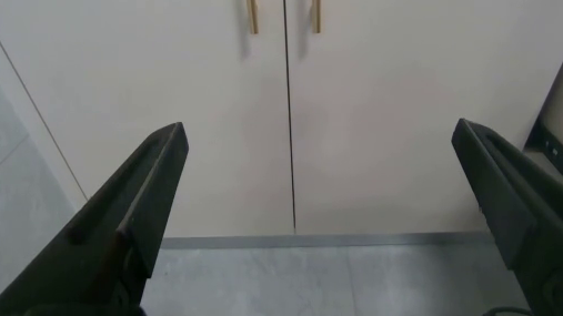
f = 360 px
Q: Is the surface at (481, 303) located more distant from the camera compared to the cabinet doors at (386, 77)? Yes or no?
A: yes
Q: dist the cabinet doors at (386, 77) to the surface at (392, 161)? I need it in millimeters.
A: around 170 millimeters
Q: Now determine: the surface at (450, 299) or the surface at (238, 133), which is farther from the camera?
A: the surface at (450, 299)
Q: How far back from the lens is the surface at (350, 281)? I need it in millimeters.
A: around 802 millimeters
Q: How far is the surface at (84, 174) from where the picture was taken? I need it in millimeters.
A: around 665 millimeters
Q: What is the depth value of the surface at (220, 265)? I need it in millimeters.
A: around 849 millimeters
